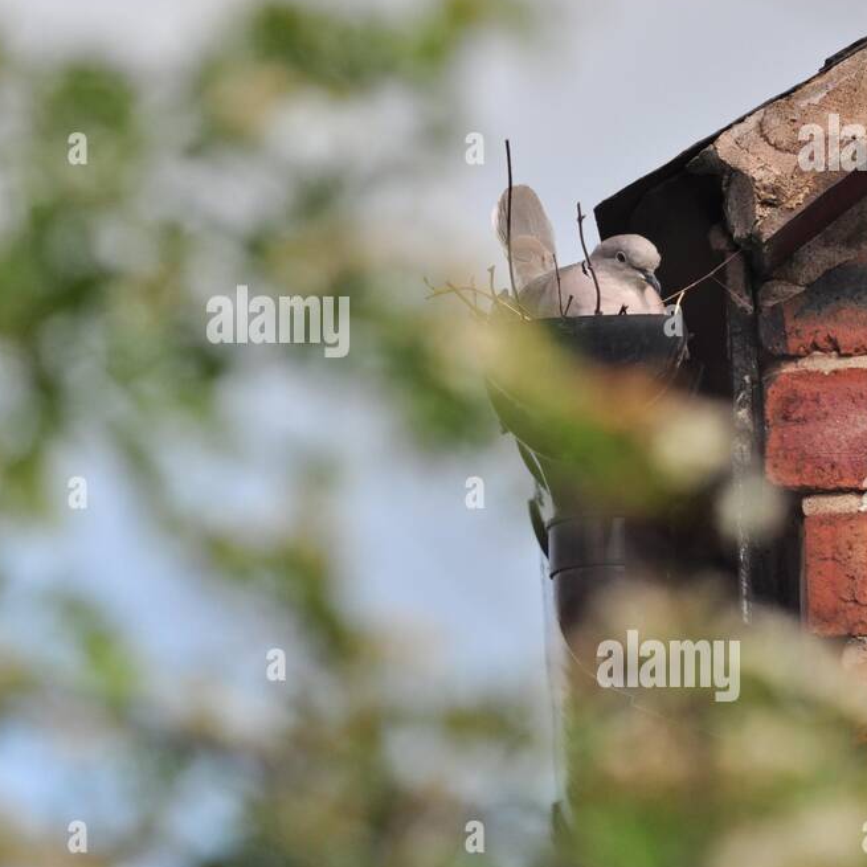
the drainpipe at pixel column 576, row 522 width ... 0.06 m
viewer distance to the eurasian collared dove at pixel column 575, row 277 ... 1.34 m
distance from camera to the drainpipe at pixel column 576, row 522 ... 1.36 m
